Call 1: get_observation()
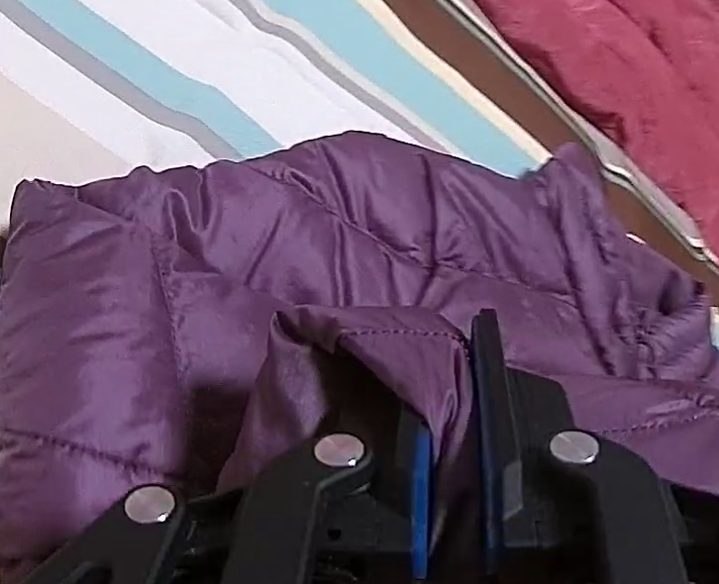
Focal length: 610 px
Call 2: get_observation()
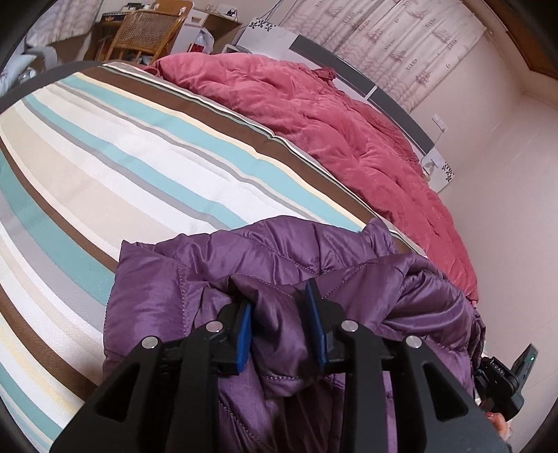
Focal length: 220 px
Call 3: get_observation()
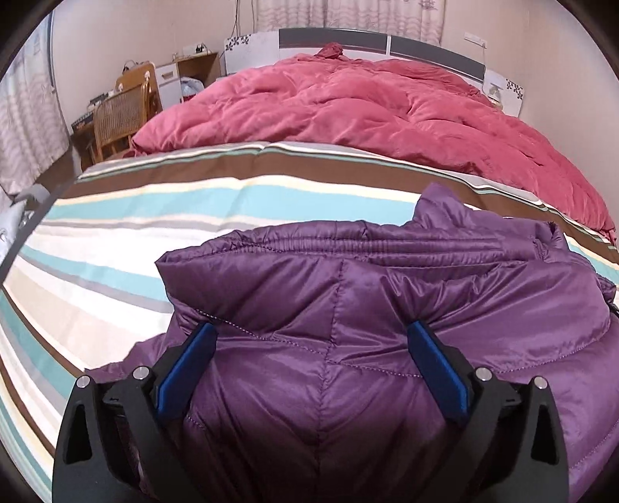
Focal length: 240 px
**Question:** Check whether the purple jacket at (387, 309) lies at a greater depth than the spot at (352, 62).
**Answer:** nope

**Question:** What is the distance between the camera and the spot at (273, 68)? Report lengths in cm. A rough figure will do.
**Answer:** 62 cm

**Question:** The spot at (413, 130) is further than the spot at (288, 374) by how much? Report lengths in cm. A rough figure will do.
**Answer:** 28 cm

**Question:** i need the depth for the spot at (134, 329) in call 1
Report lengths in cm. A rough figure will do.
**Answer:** 12 cm

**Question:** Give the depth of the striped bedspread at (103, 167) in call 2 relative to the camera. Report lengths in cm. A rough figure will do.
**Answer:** 12 cm

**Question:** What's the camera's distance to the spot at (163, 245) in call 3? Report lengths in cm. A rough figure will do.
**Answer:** 17 cm

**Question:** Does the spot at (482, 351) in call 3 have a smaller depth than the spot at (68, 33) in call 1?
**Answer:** yep

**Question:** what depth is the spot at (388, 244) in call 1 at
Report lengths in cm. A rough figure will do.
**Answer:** 19 cm

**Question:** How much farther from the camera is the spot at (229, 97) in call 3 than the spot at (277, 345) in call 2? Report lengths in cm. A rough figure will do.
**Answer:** 43 cm

